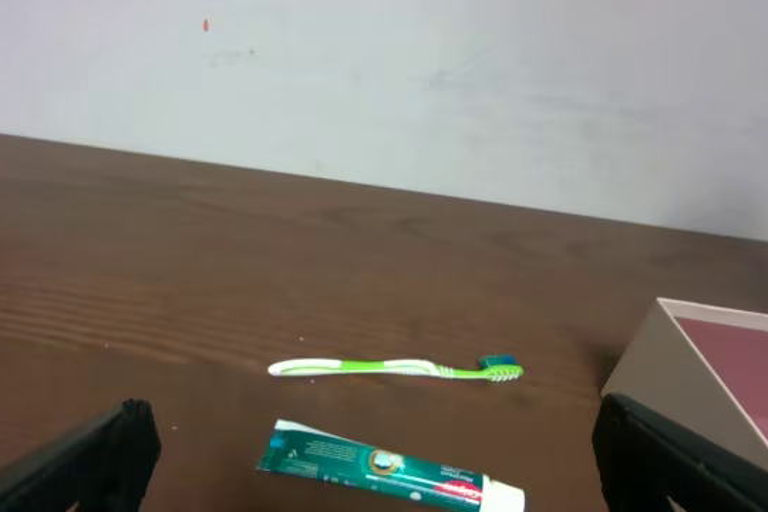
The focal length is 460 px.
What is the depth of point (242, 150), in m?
0.593
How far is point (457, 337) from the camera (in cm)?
37.9
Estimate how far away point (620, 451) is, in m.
0.085
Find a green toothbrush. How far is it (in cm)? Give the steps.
Pixel: (498, 367)
Edges: (269, 368), (521, 368)
Apparent size = 521 - 269 = 252 px
True size: about 18.8 cm
Depth = focal length * true size / apparent size = 460 * 18.8 / 252 = 34.3 cm
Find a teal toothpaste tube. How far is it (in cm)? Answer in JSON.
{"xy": [312, 454], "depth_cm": 26.0}
